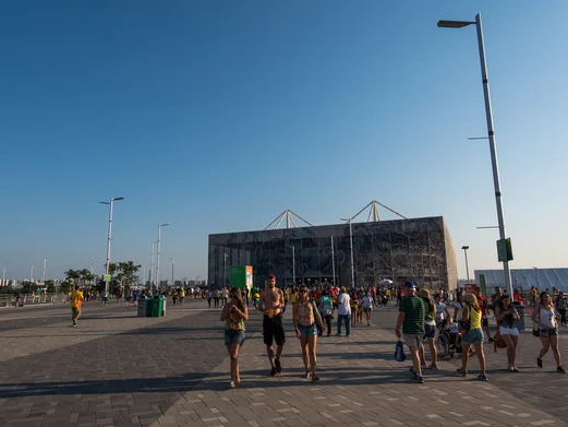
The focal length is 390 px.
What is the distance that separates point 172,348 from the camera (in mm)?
10013

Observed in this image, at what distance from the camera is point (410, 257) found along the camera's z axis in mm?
67723

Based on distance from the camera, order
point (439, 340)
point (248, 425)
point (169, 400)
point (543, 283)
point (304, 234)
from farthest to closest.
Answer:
point (304, 234), point (543, 283), point (439, 340), point (169, 400), point (248, 425)

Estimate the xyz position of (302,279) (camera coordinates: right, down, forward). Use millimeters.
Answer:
(3558, 12879, 75671)

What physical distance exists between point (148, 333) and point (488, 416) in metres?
11.3

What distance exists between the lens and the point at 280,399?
559cm

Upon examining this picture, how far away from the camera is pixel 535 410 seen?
5194mm

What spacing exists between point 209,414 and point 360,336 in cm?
874

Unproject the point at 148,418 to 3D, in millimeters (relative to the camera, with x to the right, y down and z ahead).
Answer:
(-1663, 2525, 4677)

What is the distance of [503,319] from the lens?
8.09 m

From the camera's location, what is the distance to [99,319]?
63.8ft

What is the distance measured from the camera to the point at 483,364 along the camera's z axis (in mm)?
6984

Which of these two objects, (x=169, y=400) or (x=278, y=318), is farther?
(x=278, y=318)

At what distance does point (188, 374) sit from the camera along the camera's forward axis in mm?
7084

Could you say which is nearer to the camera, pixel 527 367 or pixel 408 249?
pixel 527 367

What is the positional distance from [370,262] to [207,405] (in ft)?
223

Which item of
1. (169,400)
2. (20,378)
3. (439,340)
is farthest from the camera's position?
(439,340)

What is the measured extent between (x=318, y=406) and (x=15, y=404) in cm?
418

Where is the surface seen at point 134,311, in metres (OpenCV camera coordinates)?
(-10.07, 6.64, 25.59)

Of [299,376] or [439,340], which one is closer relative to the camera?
[299,376]

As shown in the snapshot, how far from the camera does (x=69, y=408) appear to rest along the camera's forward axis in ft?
16.5

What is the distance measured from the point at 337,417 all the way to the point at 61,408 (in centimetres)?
364

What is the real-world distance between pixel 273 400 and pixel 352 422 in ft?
4.30
